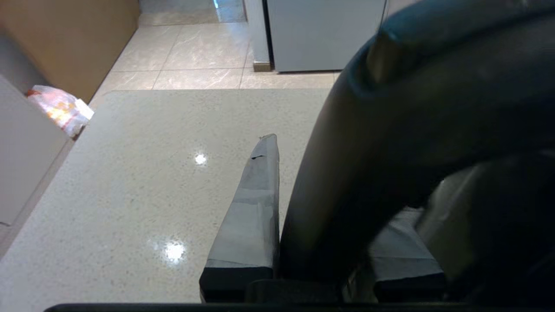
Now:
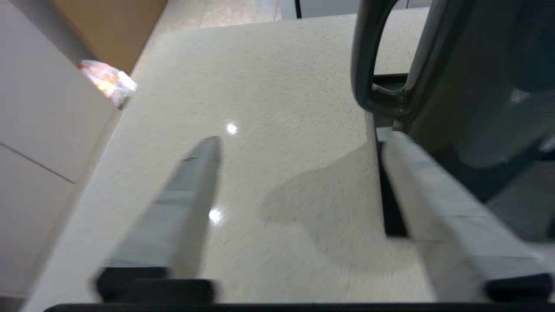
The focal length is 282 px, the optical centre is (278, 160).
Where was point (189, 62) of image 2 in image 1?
[136, 131]
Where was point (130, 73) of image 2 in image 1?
[89, 101]
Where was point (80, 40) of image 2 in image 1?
[32, 65]
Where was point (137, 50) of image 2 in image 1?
[99, 76]
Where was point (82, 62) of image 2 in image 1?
[33, 87]
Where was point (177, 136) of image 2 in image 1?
[110, 229]
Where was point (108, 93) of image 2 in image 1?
[61, 123]
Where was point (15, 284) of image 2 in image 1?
out of view
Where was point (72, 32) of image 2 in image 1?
[23, 56]
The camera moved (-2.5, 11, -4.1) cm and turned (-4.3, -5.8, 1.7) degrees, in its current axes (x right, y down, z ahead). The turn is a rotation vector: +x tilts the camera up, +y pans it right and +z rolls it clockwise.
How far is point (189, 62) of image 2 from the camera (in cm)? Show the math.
In image 1: (136, 131)
Lens distortion: small
Corrected for the turn = (136, 131) rotated by (4.3, 5.8, -1.7) degrees = (168, 115)
Disparity in y = 115 - 62 = 53 px
Pixels from centre = 115 - 160 = -45 px
Depth = (focal length · move down - pixels from centre · move ahead) / disparity = (282 · 11 - (-45) · (-4.1)) / 53 = (3102 - 184.5) / 53 = 2917.5 / 53 = 55.0 cm
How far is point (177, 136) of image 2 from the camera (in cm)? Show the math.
In image 1: (110, 229)
Lens distortion: small
Corrected for the turn = (110, 229) rotated by (4.3, 5.8, -1.7) degrees = (150, 208)
Disparity in y = 208 - 136 = 72 px
Pixels from centre = 208 - 160 = 48 px
Depth = (focal length · move down - pixels from centre · move ahead) / disparity = (282 · 11 - 48 · (-4.1)) / 72 = (3102 - (-196.8)) / 72 = 3298.8 / 72 = 45.8 cm
